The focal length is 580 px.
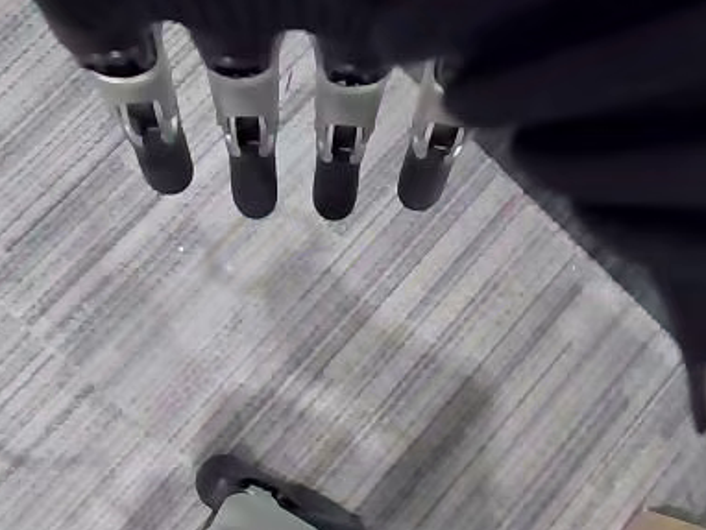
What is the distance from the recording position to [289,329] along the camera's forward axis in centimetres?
55.2

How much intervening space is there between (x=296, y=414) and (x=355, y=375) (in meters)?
0.070

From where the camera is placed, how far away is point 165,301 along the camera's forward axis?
1.736ft

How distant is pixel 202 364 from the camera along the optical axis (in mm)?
525

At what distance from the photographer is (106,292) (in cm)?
52.0

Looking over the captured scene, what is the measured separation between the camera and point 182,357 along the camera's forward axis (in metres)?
0.522

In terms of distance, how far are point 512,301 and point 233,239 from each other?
0.289 metres

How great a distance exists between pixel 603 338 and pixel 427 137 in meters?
0.527

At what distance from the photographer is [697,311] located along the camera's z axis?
75 millimetres

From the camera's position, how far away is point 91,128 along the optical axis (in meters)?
0.547

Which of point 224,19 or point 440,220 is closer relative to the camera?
point 224,19

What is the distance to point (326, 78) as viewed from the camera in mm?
152

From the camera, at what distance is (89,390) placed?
49.9 centimetres

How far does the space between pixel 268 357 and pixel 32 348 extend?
0.711ft

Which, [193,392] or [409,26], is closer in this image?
[409,26]

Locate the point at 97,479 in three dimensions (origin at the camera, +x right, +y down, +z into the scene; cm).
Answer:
(-23.6, 19.6, 48.6)

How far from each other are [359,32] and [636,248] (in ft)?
0.136

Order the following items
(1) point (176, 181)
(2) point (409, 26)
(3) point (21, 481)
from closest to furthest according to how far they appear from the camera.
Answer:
(2) point (409, 26)
(1) point (176, 181)
(3) point (21, 481)

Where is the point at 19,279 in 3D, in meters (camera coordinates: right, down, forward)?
(-0.307, 0.013, 0.506)

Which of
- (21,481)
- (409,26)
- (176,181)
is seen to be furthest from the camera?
(21,481)

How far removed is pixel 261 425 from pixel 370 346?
0.133m

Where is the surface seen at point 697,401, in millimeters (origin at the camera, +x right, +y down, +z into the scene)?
(52, 21, 91)

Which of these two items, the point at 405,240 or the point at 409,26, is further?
the point at 405,240
